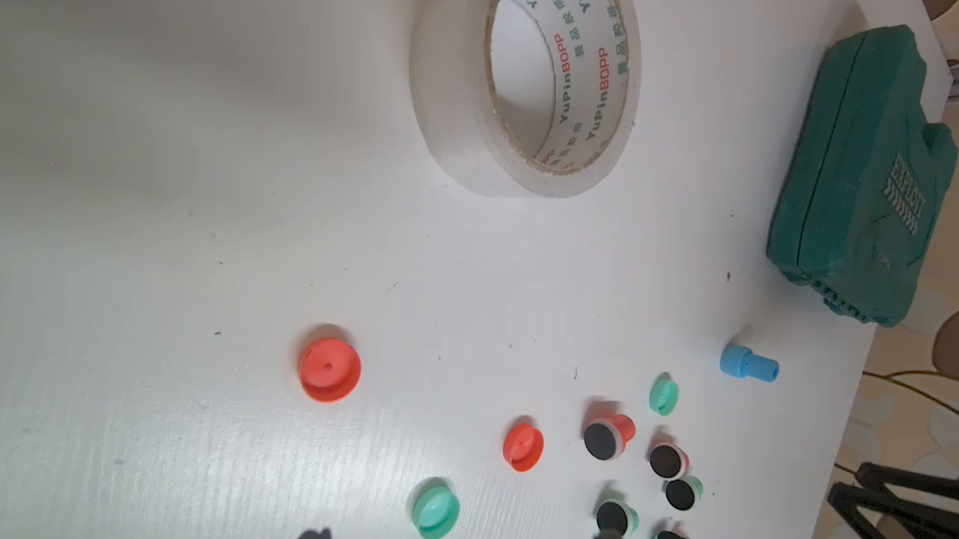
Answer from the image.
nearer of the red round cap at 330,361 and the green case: The red round cap
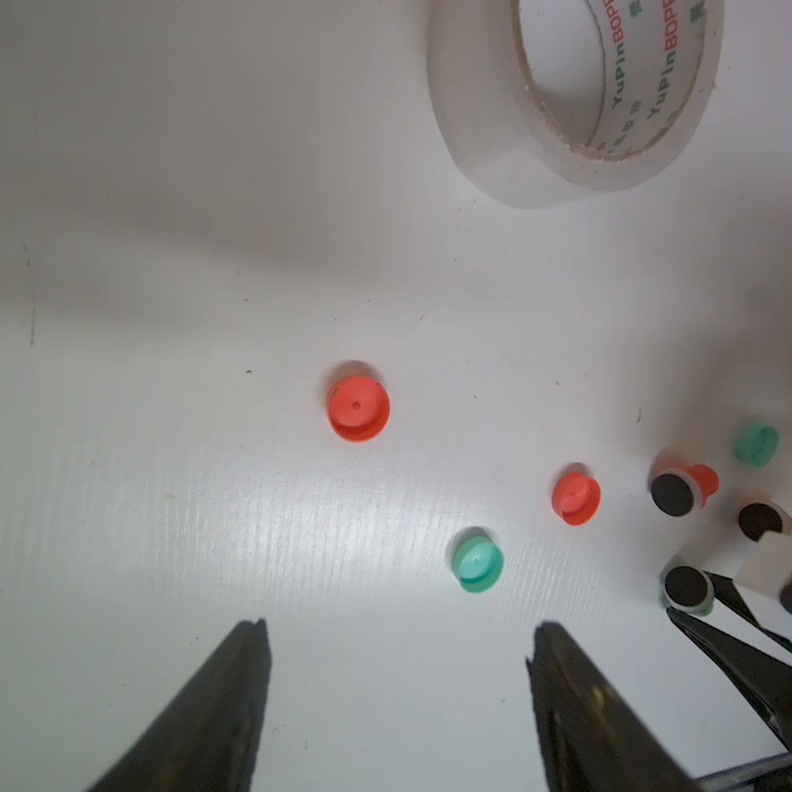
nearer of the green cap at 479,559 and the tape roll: The tape roll
